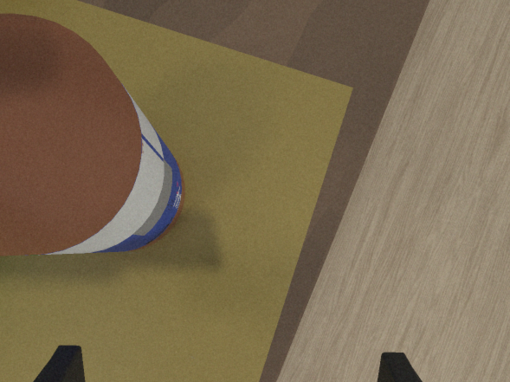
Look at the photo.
* **sideways alignment to the bottle:** 0.040m left
* **measured depth of the bottle:** 0.097m
* **lateral move to align with pixel (320, 166):** 0.048m right
* **the bottle vertical offset from gripper line, tool frame:** 0.077m up
